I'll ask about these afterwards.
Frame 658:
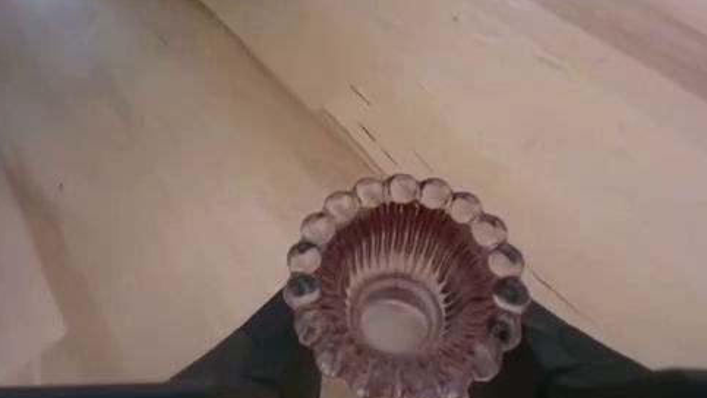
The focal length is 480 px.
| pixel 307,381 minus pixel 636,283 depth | -8.0 centimetres |
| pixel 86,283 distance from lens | 19.7 centimetres |
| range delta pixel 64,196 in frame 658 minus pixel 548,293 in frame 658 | 6.4 centimetres |
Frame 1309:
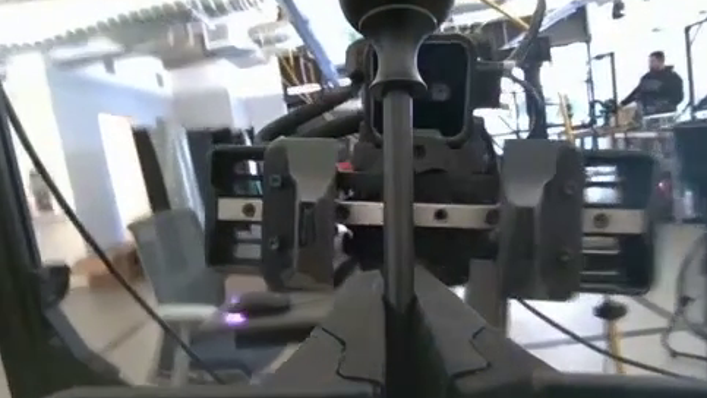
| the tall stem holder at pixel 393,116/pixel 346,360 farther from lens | the tall stem holder at pixel 393,116 |
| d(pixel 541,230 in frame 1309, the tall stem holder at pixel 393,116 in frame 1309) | 10.1 centimetres |
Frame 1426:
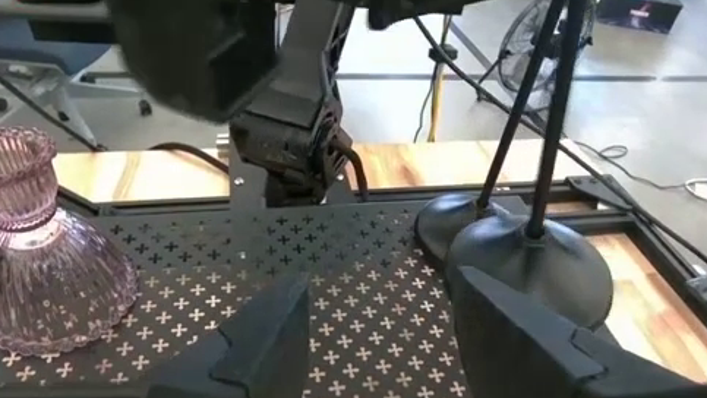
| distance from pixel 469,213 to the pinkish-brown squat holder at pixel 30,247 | 22.7 centimetres |
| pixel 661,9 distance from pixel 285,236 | 422.9 centimetres |
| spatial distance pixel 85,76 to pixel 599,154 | 238.8 centimetres |
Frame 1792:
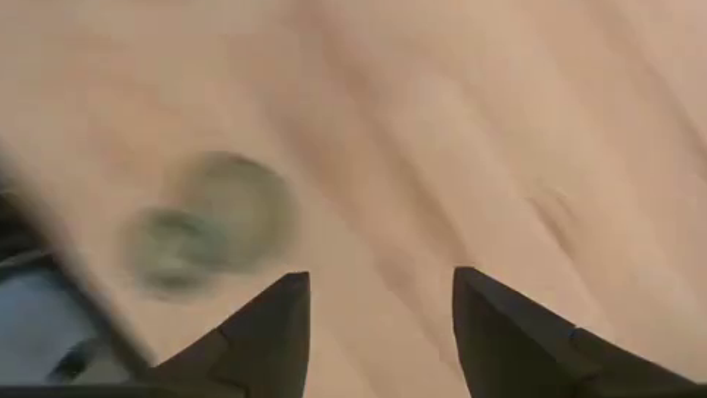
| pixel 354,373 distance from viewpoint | 28.7 centimetres |
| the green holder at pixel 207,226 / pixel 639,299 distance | 25.2 centimetres |
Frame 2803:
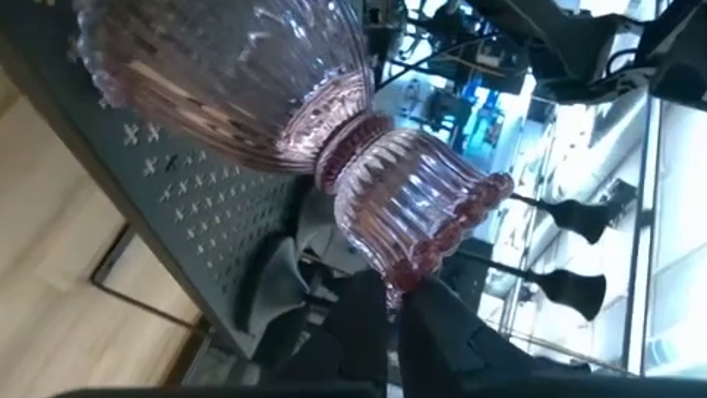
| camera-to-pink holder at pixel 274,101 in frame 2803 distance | 10.1 centimetres |
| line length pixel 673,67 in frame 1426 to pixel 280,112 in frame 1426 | 356.3 centimetres |
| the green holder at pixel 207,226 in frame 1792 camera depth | 27.7 centimetres |
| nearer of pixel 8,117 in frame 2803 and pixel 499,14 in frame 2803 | pixel 8,117 in frame 2803 |
